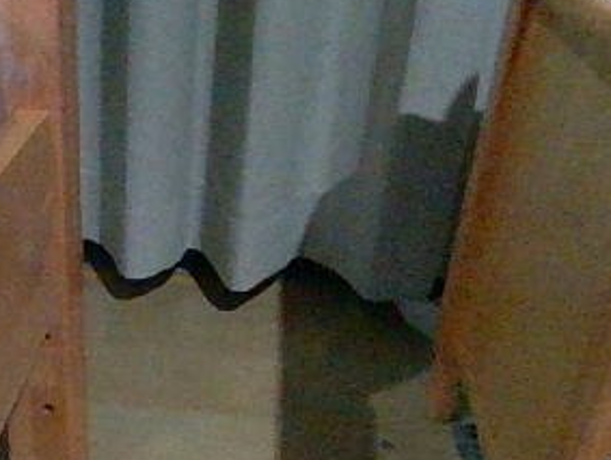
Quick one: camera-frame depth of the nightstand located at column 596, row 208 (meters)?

0.525 m.

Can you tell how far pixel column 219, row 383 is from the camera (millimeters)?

Roughly 931 mm from the viewpoint.

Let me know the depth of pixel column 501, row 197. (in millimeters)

Depth: 738 mm.

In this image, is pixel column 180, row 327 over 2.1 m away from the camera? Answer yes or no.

No

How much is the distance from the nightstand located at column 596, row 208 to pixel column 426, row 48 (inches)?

I'd say 17.0 in.

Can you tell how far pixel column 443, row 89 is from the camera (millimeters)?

It's about 945 mm away.

